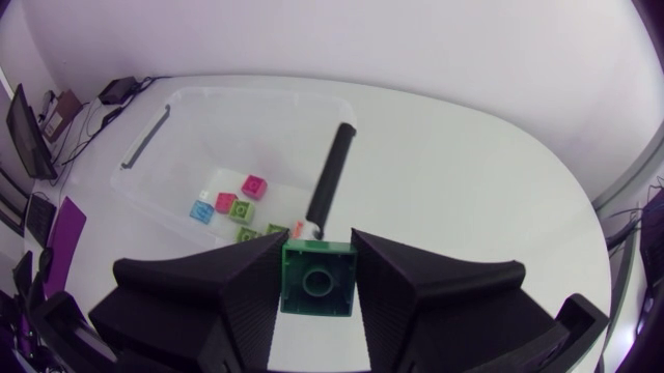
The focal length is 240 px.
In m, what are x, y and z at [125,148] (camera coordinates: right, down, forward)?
(-0.575, -0.076, 0.506)

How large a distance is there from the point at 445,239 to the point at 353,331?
0.650 feet

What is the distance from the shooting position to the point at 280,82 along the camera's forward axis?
22.73 inches

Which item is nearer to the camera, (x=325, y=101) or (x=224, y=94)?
(x=325, y=101)

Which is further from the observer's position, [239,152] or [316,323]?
[239,152]

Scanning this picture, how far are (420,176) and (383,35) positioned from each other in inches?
12.12

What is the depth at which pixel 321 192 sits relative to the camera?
183mm

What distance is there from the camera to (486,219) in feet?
1.11

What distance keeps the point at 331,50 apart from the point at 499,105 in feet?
1.48

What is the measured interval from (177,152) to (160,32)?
540mm

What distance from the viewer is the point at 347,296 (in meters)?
0.09

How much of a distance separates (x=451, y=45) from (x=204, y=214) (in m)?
0.59

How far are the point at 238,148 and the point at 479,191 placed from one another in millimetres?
441

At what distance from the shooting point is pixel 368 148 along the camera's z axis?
0.44 metres

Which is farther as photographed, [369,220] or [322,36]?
[322,36]

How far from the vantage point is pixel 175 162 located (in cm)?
32.9

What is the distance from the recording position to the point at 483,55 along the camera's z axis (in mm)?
378

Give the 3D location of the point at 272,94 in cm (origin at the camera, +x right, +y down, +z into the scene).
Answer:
(-6.1, -9.8, 27.3)

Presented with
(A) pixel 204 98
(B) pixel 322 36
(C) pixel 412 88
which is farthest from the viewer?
(C) pixel 412 88

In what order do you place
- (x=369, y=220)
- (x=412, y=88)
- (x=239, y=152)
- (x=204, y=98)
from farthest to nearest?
(x=412, y=88)
(x=239, y=152)
(x=369, y=220)
(x=204, y=98)

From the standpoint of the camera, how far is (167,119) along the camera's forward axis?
297 millimetres

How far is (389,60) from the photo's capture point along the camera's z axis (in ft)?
1.58

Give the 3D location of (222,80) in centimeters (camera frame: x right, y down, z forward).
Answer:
(-29.6, -28.0, 61.6)
